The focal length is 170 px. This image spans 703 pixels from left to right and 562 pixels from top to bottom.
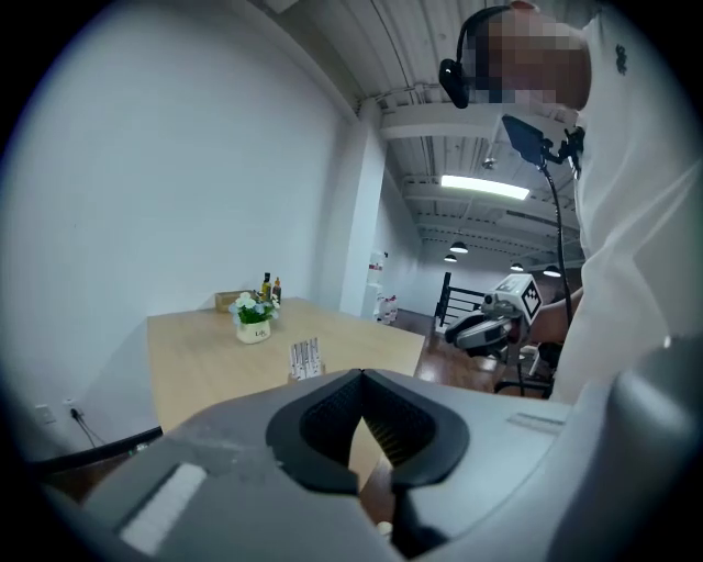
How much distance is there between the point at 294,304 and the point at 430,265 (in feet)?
13.160

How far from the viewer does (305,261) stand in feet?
4.291

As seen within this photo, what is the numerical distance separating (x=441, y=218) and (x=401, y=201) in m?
1.437

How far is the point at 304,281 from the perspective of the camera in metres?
1.337

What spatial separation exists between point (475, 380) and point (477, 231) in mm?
3449

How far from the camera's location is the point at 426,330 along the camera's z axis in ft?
9.926

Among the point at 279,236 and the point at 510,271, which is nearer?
the point at 279,236

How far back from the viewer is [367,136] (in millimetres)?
1254

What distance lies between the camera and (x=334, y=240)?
1442 mm

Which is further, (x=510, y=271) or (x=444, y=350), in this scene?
(x=510, y=271)

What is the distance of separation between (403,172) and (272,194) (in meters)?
2.592

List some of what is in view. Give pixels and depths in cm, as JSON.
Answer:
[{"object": "card stand", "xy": [305, 359], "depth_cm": 37.6}]

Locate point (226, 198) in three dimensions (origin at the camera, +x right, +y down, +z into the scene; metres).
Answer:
(-0.663, -0.446, 0.675)

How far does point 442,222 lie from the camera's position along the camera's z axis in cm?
382.9

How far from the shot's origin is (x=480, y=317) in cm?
27.2

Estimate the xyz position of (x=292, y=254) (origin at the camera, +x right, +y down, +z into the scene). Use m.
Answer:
(-0.462, -0.222, 1.173)

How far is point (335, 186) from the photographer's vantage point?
54.86 inches

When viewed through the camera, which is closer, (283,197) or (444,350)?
(283,197)
